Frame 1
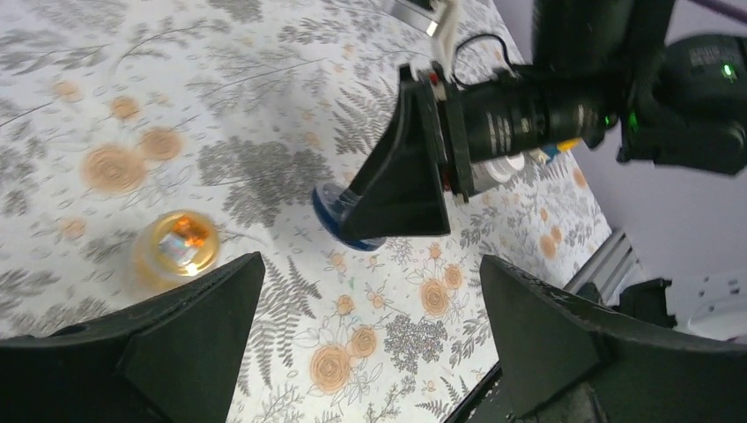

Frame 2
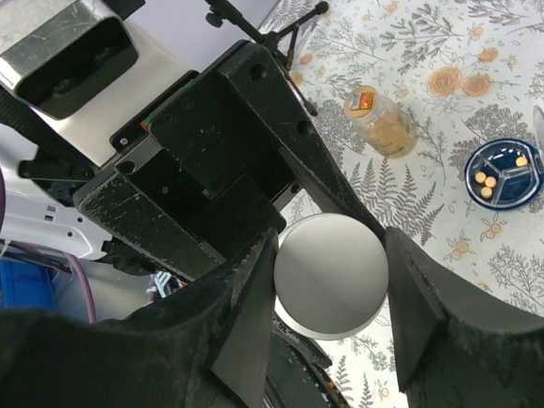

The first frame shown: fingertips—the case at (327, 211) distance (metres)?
~0.144 meters
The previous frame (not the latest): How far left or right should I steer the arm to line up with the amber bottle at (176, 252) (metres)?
0.106 meters to the left
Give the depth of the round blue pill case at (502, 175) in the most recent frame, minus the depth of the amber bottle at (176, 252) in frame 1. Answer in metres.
0.191 meters
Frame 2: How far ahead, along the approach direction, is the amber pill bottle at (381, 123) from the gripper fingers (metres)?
~0.235 meters
